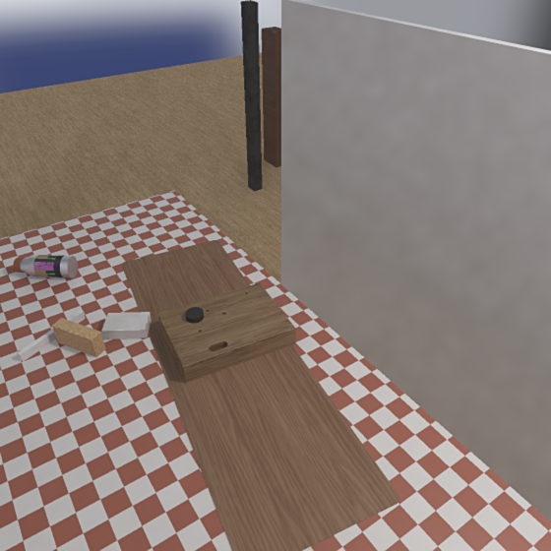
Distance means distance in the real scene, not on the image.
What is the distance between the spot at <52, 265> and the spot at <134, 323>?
24.7 centimetres
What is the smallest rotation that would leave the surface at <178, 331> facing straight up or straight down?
0 deg
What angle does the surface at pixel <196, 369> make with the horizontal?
90 deg
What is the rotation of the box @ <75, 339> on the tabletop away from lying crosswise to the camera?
25 deg
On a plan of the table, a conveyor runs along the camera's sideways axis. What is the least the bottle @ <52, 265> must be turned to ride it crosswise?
86 deg
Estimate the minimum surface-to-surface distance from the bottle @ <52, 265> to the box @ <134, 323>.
16.1 centimetres
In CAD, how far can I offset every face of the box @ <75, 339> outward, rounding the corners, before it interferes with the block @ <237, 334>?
9.6 centimetres
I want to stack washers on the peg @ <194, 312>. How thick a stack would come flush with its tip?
1.0 centimetres
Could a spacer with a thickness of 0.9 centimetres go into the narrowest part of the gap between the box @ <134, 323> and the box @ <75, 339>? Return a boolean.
true
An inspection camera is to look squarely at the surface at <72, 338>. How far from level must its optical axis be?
1 deg
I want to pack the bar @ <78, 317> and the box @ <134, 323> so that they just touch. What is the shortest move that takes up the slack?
4.9 centimetres
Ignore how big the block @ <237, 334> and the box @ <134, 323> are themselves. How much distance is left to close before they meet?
2.0 centimetres
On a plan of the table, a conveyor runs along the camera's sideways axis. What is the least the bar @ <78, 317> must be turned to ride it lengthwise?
57 deg
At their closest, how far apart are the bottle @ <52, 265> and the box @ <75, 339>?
15.8 centimetres
